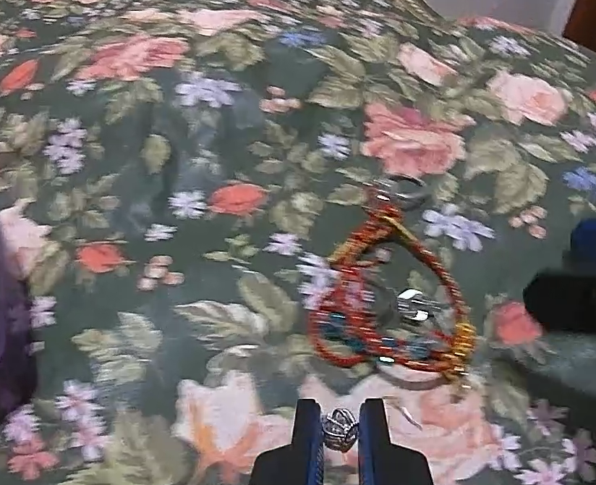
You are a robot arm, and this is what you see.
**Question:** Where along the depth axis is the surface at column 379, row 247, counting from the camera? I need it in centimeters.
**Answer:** 17.1 cm

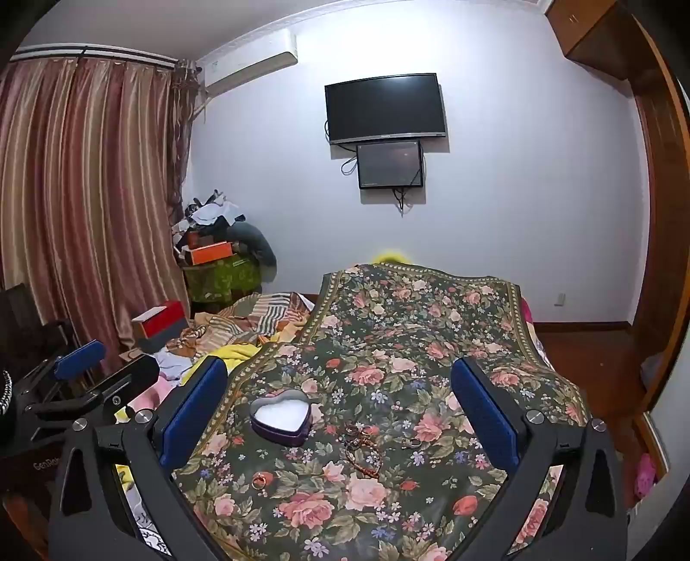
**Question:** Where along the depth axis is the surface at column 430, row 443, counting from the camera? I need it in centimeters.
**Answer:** 31.4 cm

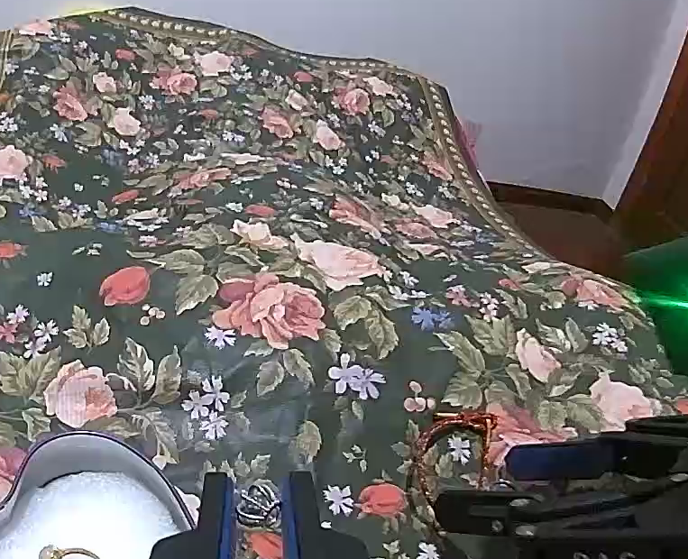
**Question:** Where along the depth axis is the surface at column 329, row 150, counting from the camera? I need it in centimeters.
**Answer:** 69.5 cm

